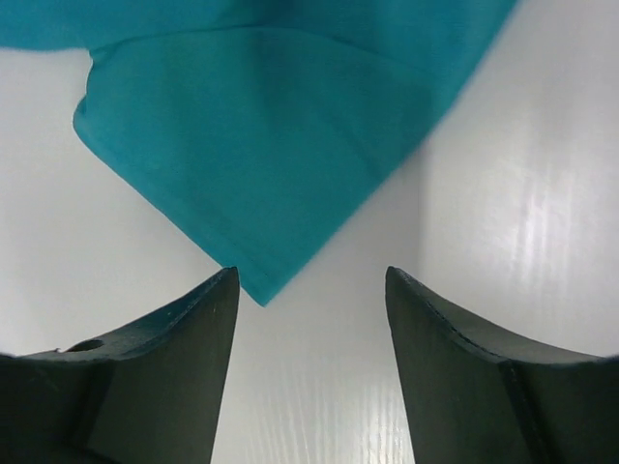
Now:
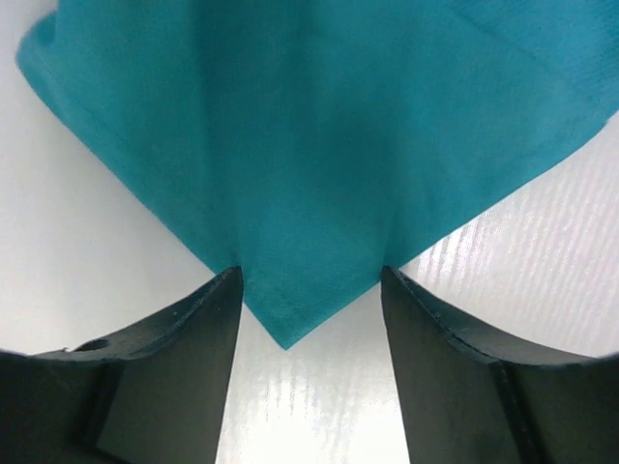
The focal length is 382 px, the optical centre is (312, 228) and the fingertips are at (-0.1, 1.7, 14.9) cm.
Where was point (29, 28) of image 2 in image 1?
[76, 106]
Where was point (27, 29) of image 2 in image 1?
[76, 107]
